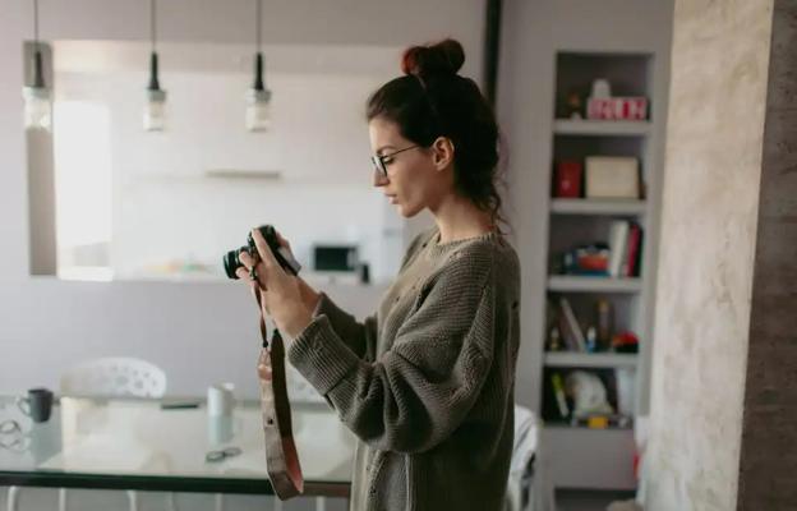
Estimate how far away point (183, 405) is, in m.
2.36
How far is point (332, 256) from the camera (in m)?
5.33
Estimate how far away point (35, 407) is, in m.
2.15
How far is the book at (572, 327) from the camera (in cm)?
313.1
